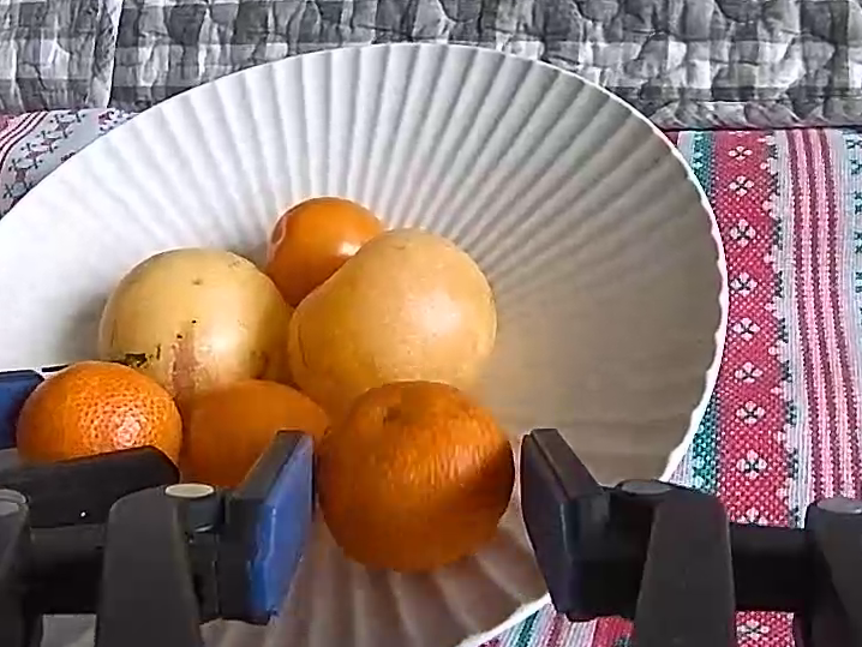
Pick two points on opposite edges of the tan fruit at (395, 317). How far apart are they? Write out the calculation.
True size ≈ 4.7 cm
Edge pixels: (288, 341), (491, 296)
Apparent size = sqrt((491 - 288)^2 + (341 - 296)^2) = 208 px
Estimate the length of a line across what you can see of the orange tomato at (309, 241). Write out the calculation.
True size ≈ 3.0 cm
Edge pixels: (270, 276), (354, 203)
Apparent size = sqrt((354 - 270)^2 + (276 - 203)^2) = 111 px
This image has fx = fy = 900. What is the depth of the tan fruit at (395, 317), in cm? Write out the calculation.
Distance = focal length * true size / apparent size = 900 * 4.7 / 208 = 20.3 cm
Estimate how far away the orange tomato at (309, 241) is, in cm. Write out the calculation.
Distance = focal length * true size / apparent size = 900 * 3.0 / 111 = 24.3 cm
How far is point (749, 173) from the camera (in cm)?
24.2
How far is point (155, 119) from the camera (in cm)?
28.7
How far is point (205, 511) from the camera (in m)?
0.100
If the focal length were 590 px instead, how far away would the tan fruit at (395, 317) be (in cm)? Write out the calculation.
Distance = focal length * true size / apparent size = 590 * 4.7 / 208 = 13.3 cm
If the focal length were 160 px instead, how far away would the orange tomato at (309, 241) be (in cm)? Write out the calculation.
Distance = focal length * true size / apparent size = 160 * 3.0 / 111 = 4.3 cm
